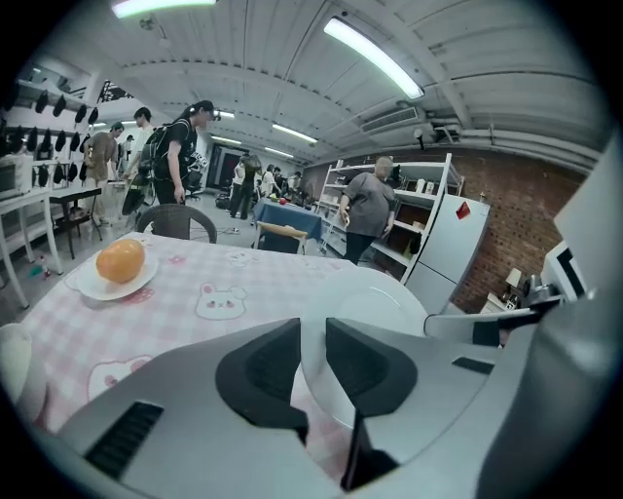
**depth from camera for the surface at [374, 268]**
Maybe 247.5 centimeters.

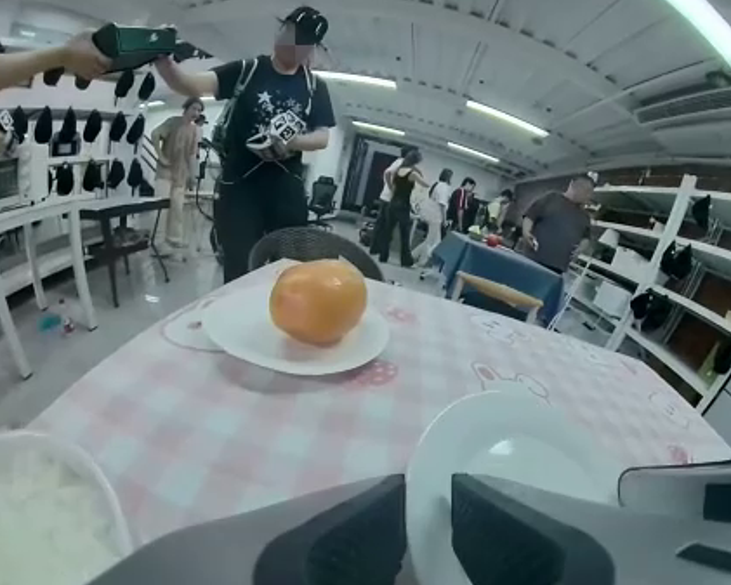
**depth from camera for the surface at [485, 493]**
Maybe 6.7 centimeters.

